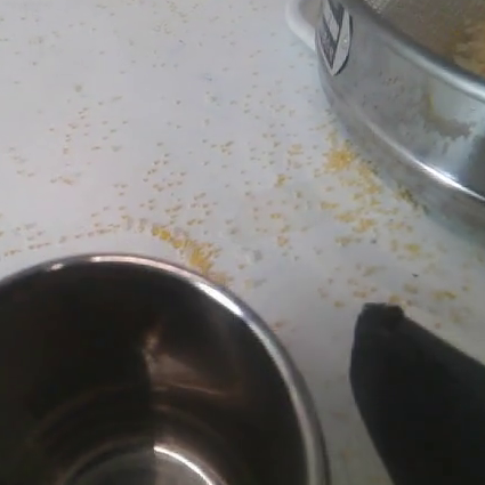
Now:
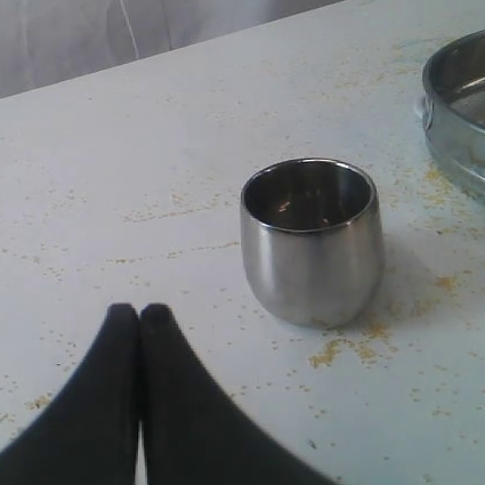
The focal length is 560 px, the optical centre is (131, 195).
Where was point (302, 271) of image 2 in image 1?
out of view
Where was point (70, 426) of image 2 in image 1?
on the gripper
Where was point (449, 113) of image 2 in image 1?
[398, 49]
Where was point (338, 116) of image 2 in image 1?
[162, 40]
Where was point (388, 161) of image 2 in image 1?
[257, 132]
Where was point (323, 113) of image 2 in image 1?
[137, 35]
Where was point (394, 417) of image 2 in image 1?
out of view
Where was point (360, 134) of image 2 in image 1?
[201, 74]
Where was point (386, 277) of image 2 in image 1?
hidden
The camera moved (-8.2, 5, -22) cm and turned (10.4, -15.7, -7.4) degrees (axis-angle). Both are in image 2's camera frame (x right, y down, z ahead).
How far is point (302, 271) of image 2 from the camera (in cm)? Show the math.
Match in image 1: out of view, so can't triangulate
Depth ≈ 28.3 cm
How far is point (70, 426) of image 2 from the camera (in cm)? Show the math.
Match in image 1: it moves with the camera, so can't triangulate
Depth ≈ 7.3 cm
